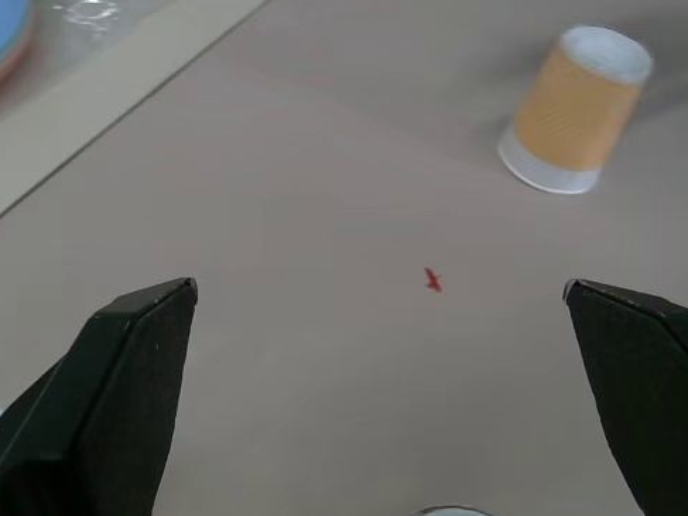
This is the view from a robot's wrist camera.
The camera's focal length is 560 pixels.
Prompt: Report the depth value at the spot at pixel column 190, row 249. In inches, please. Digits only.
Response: 11.8

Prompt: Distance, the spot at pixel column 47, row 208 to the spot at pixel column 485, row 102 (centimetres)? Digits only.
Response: 30.3

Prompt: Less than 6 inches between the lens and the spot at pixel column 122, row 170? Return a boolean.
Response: False

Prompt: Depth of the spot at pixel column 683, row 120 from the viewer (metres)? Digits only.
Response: 0.434

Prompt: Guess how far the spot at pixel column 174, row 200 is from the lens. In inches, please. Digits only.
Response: 12.6

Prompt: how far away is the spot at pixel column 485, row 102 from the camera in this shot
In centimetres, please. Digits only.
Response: 41.5

